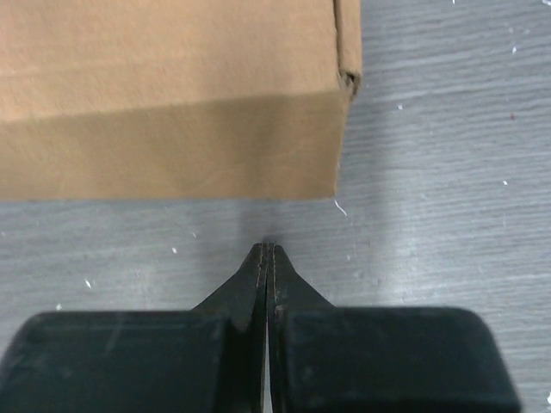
The scene depth at point (506, 144) is 14.5 cm.
Looking through the camera, point (494, 208) is about 14.6 cm away.
Relative to the camera, point (98, 292) sits at a depth of 15.7 cm.
The depth of point (545, 218) is 14.5 cm.
The camera is separated from point (61, 229) by 15.7 cm.
The vector from point (98, 292) to point (182, 259) has a length of 4.3 cm.
Point (182, 259) has a depth from the camera of 15.4 cm.
The depth of point (122, 230) is 15.5 cm.
